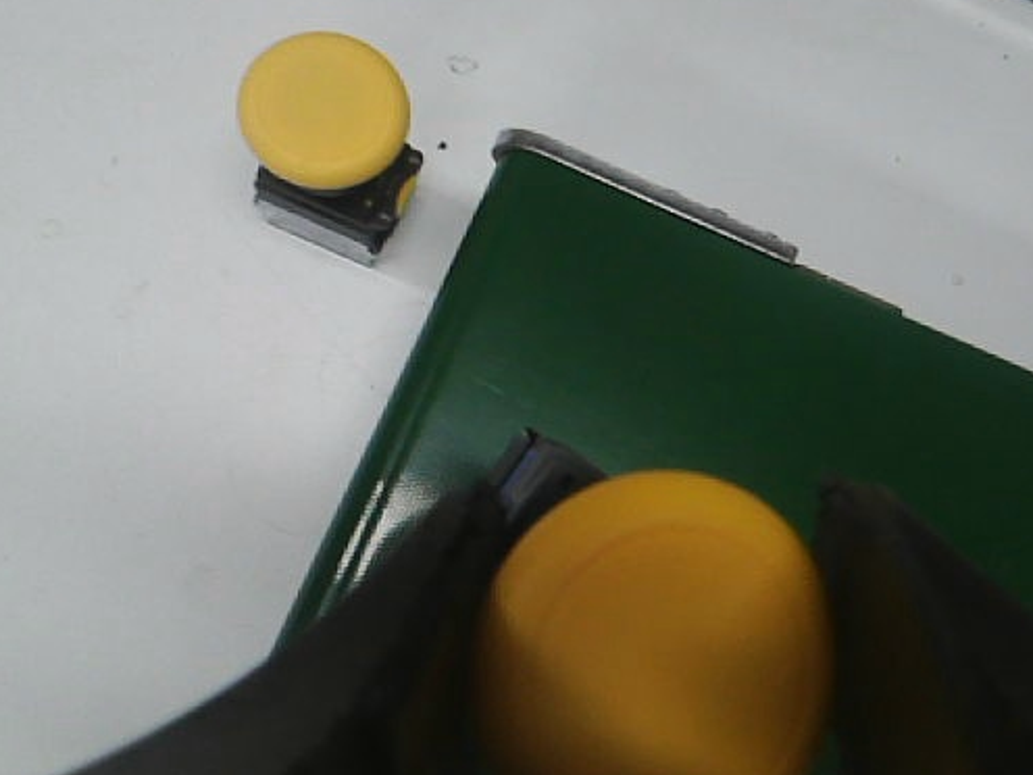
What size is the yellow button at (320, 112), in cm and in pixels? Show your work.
Real size ≈ 3.7 cm
Endpoints: (251, 147), (396, 74)
Size in pixels = sqrt((396 - 251)^2 + (147 - 74)^2) = 162 px
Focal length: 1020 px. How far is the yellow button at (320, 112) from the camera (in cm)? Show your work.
Distance = focal length * real size / size in pixels = 1020 * 3.7 / 162 = 23.3 cm
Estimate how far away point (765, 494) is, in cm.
25.6
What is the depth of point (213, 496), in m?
0.284
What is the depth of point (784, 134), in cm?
35.1
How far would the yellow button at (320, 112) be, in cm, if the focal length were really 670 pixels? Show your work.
Distance = focal length * real size / size in pixels = 670 * 3.7 / 162 = 15.3 cm
